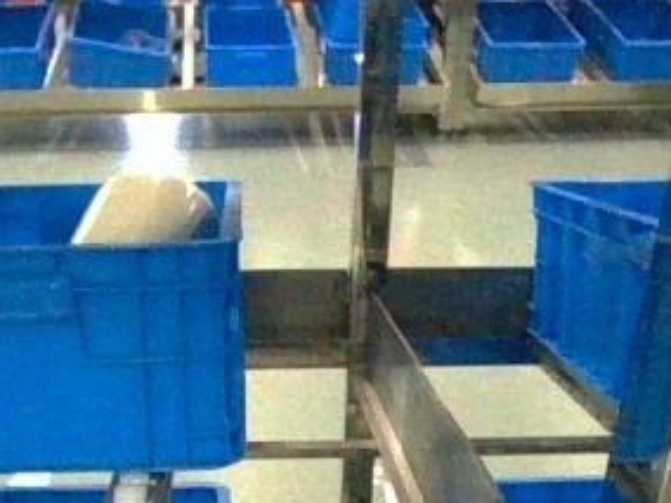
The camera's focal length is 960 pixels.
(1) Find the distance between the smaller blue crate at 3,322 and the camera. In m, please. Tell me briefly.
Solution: The smaller blue crate at 3,322 has a depth from the camera of 0.612 m.
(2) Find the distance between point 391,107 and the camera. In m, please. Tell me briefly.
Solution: Point 391,107 has a depth from the camera of 0.979 m.
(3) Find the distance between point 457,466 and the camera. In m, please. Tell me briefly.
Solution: Point 457,466 has a depth from the camera of 0.631 m.
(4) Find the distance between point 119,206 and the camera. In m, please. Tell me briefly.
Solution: Point 119,206 has a depth from the camera of 0.914 m.
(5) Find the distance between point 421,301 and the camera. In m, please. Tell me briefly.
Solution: Point 421,301 has a depth from the camera of 1.048 m.
